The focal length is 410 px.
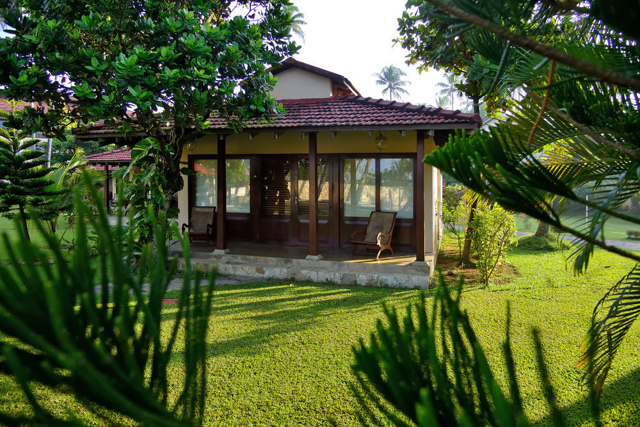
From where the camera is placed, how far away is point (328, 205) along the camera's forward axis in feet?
38.2

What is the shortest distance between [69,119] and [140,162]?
5.66ft

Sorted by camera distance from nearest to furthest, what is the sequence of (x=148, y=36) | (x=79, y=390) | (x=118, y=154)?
(x=79, y=390), (x=148, y=36), (x=118, y=154)

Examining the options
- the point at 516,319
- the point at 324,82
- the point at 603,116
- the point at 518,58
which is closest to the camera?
the point at 603,116

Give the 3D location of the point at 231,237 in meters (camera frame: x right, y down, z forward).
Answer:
(-2.71, 0.74, 12.61)

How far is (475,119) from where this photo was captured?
807cm

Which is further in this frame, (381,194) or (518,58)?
(381,194)

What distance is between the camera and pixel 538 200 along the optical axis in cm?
122

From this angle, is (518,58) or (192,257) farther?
(192,257)

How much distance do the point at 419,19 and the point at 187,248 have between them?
11.7 m

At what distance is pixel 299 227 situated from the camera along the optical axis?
1188cm

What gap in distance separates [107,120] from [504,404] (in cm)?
888

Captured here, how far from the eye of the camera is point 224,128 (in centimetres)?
970

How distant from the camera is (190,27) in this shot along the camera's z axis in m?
7.52

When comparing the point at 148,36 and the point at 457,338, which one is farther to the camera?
the point at 148,36

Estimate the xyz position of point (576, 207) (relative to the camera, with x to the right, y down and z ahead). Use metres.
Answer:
(1.30, -0.03, 2.10)

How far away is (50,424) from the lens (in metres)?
0.77

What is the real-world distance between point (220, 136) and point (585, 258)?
30.9 ft

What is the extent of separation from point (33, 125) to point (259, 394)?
24.4ft

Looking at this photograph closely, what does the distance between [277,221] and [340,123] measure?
4.14 metres

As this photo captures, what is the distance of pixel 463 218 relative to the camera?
36.3 ft

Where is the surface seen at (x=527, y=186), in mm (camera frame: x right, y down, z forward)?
(591, -77, 1179)

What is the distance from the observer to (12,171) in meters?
11.2
